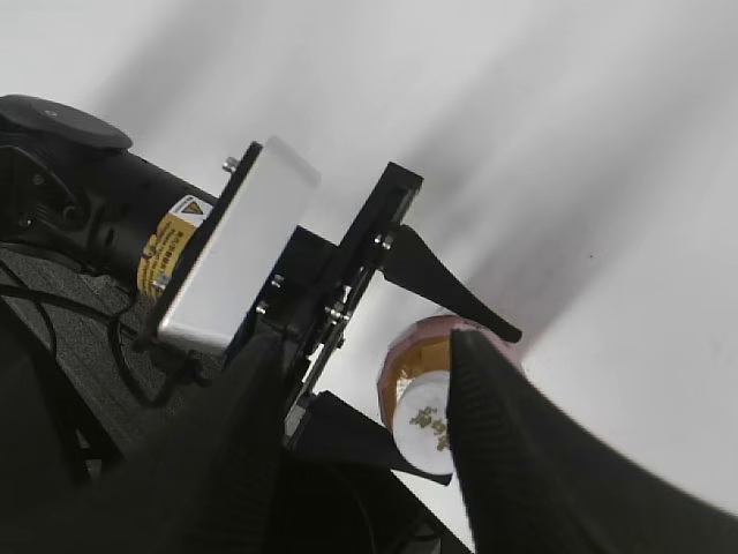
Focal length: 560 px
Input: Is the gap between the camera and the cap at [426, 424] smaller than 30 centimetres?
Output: yes
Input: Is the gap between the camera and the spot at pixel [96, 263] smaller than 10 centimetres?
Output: no
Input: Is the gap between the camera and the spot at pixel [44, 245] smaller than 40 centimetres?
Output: yes
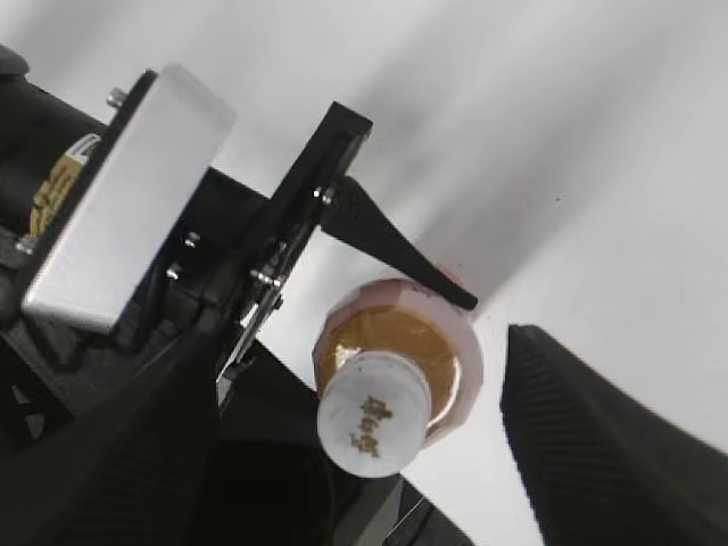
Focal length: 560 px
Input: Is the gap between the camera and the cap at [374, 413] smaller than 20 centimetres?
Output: yes
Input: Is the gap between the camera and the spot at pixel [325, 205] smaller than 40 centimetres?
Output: yes
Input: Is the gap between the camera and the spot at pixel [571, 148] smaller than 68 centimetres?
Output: yes
